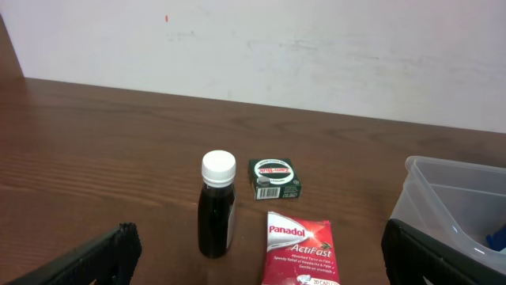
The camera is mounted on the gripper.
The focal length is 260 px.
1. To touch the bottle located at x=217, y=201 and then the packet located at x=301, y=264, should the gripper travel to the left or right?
right
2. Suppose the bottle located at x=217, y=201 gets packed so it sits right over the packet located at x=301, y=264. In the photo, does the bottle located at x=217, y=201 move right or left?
right
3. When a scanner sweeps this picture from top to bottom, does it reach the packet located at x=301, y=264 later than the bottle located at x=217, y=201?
yes
